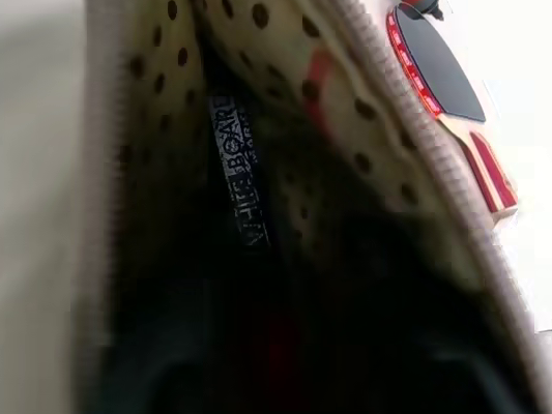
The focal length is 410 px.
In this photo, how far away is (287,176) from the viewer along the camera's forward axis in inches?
4.06

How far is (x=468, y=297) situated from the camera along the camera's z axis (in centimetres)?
6.1

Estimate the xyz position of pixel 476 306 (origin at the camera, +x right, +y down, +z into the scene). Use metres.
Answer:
(0.029, 0.015, 0.060)

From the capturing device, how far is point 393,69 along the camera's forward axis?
0.189 feet

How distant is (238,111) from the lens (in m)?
0.106

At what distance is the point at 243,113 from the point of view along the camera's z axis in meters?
0.107

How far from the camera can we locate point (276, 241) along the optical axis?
0.103 metres

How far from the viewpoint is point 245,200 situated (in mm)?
106

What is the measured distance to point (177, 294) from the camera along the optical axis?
0.061 metres

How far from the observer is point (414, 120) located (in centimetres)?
5.7
